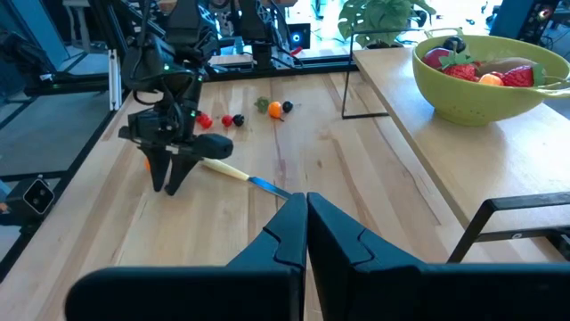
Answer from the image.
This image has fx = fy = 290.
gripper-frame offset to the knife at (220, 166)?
left: 12.1 cm, then down: 13.4 cm, then forward: 37.5 cm
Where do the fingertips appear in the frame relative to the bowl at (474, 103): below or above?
below
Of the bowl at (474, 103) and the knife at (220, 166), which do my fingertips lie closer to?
the bowl
